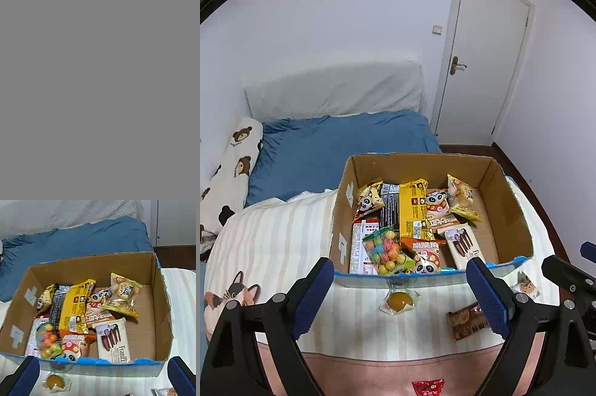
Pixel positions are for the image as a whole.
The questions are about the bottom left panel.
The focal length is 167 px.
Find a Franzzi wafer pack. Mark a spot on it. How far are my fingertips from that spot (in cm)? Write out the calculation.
Where the fingertips would meet: at (104, 358), depth ≈ 12.9 cm
Franzzi wafer pack: at (113, 341), depth ≈ 34.1 cm
Ahead = object depth − fingertip depth = 34.1 − 12.9 = 21.2 cm
Right of the fingertips ≈ 2.2 cm
Down from the fingertips ≈ 2.4 cm
Straight-line distance = √(ahead² + right² + down²) = √(21.2² + 2.2² + 2.4²) = 21.4 cm
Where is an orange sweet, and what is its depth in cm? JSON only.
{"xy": [54, 382], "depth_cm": 32.2}
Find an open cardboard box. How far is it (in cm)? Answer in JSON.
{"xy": [162, 322], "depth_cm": 31.0}
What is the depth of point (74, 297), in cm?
41.1
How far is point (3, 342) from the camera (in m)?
0.323
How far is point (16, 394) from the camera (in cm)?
7.1
